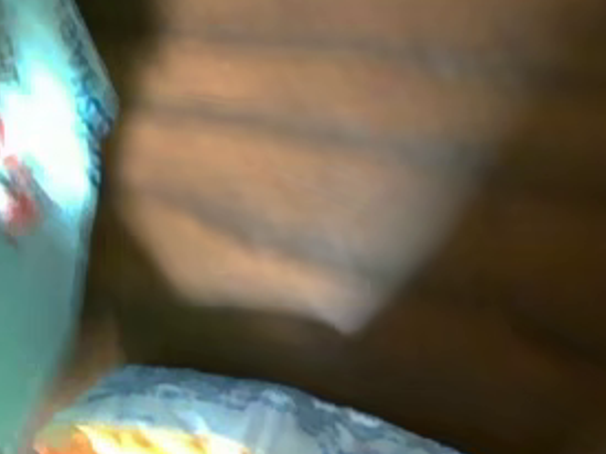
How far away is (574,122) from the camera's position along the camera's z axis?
8.4 cm

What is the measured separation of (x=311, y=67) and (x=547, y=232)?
3.8 centimetres

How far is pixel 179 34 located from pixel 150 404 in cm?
5.3

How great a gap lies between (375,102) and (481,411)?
0.143ft

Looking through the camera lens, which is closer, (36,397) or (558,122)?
(558,122)

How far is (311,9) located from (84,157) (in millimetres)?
38

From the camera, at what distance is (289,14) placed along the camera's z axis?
0.098m

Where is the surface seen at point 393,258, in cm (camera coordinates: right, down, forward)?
(1.2, 0.4, 9.7)

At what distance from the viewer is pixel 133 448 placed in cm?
9.9

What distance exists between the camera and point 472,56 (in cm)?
8.8

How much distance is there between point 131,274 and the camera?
0.118 meters

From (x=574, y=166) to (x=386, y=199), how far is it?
0.97 inches

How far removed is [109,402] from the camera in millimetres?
104

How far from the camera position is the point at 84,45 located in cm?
10.3

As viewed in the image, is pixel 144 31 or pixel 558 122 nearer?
pixel 558 122

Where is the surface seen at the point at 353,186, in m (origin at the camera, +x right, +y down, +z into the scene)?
(0.007, -0.005, 0.098)

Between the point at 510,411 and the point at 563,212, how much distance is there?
2.8 cm

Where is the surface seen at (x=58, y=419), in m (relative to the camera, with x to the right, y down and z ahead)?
(-0.035, 0.028, 0.105)

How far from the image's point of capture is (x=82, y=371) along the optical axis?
12.6cm

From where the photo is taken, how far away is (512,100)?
0.284ft
